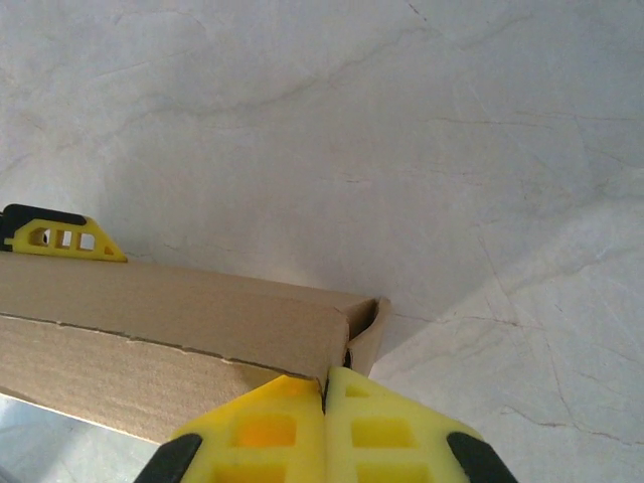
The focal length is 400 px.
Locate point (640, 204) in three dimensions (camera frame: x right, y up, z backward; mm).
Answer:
(163, 19, -198)

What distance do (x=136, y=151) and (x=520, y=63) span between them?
0.286 m

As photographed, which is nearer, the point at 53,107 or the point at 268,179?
the point at 268,179

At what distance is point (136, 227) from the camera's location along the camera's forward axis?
32.0cm

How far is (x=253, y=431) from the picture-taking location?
72mm

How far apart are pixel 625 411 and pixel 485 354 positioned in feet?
0.222

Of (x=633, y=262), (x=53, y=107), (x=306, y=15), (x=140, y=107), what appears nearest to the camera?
(x=633, y=262)

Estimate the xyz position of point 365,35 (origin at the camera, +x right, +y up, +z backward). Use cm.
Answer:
(3.2, 13.6, -25.8)

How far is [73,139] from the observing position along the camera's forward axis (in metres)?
0.354

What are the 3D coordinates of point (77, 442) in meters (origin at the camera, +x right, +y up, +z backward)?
(-0.200, -0.167, -0.328)

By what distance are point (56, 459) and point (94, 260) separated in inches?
8.82

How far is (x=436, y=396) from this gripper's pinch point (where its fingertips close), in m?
0.160

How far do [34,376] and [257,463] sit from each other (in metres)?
0.112

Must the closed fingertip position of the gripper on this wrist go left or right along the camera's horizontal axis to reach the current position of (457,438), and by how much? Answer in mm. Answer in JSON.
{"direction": "right", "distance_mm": 21}

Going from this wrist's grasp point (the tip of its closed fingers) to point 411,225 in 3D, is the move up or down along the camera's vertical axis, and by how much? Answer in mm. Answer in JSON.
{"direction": "up", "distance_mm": 45}

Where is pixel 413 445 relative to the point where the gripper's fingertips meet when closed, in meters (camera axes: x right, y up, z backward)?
(0.014, 0.002, 0.028)

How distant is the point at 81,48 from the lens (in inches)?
14.15

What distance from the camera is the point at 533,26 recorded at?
0.222m

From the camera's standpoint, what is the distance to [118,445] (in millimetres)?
311

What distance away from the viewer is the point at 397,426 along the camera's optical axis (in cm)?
7.1

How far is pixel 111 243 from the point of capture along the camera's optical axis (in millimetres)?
242

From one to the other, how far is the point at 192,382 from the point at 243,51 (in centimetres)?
26.0

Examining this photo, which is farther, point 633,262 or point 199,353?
point 633,262

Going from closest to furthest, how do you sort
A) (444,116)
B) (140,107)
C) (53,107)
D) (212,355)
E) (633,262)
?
(212,355) < (633,262) < (444,116) < (140,107) < (53,107)

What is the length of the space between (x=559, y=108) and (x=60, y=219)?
11.17 inches

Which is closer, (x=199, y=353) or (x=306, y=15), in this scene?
(x=199, y=353)

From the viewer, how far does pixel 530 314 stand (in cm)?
21.3
